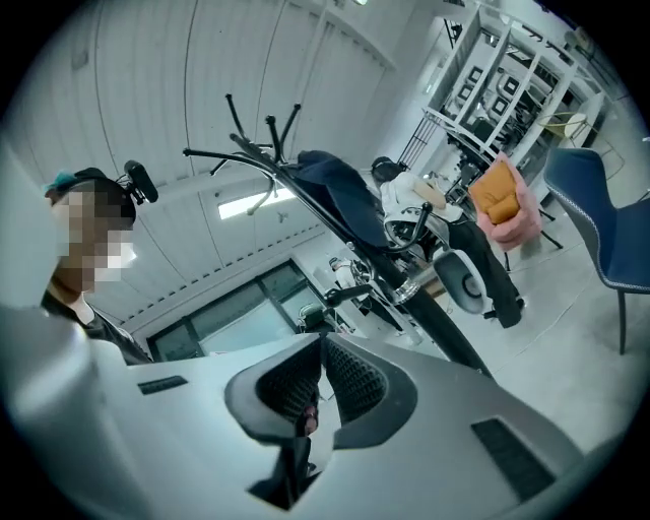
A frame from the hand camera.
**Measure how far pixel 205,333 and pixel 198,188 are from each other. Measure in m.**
2.56 meters

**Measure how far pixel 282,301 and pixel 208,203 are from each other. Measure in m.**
2.28 meters

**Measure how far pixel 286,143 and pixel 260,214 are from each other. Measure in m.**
1.15 meters

